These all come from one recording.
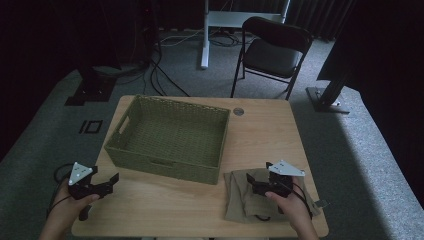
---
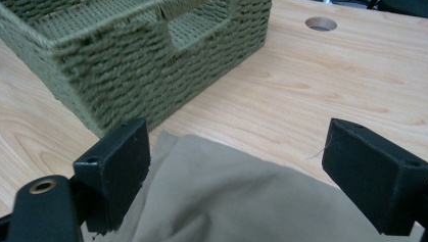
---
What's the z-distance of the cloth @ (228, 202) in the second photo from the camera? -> 15.9cm
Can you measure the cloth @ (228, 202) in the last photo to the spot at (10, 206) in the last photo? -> 19.0cm
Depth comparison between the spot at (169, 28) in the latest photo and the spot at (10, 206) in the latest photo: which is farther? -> the spot at (169, 28) in the latest photo
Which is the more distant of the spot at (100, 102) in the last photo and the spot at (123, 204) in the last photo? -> the spot at (100, 102) in the last photo
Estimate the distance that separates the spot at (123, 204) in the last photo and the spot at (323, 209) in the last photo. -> 14.2cm
